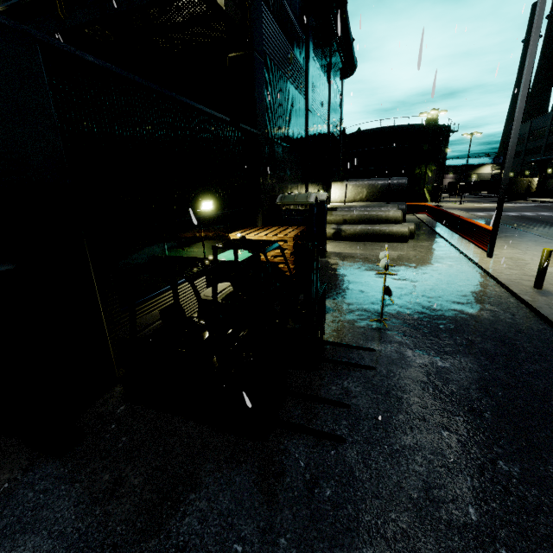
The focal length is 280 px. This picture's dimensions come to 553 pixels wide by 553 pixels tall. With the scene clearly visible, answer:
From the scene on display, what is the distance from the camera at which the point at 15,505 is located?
3012 millimetres

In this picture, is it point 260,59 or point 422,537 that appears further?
point 260,59

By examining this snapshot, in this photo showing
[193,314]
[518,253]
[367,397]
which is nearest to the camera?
[367,397]

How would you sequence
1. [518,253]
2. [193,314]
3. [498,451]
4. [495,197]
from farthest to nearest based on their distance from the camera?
[495,197] > [518,253] > [193,314] > [498,451]

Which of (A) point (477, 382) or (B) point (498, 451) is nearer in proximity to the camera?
(B) point (498, 451)

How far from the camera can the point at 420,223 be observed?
77.8ft

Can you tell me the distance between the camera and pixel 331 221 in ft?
57.4

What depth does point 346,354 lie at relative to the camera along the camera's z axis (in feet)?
18.1

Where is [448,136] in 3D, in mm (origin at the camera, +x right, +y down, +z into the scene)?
(29302, -23867, 47000)

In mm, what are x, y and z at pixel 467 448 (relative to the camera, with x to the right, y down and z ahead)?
(2408, 2178, 3494)

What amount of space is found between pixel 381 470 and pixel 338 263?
31.1 feet

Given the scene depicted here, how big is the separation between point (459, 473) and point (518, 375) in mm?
2658

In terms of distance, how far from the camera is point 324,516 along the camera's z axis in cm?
283

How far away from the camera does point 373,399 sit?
4.35 m

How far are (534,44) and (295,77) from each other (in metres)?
9.41

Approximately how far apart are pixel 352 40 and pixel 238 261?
2402 cm

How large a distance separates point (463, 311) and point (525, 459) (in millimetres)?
4506

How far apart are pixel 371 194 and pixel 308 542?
2165cm

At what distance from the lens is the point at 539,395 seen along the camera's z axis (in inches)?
170

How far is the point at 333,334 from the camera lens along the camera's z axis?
20.6ft

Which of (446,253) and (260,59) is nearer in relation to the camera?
(260,59)

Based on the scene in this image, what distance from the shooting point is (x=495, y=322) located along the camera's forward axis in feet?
21.6

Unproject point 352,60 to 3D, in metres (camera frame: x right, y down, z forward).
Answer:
(6.61, -18.63, 23.89)
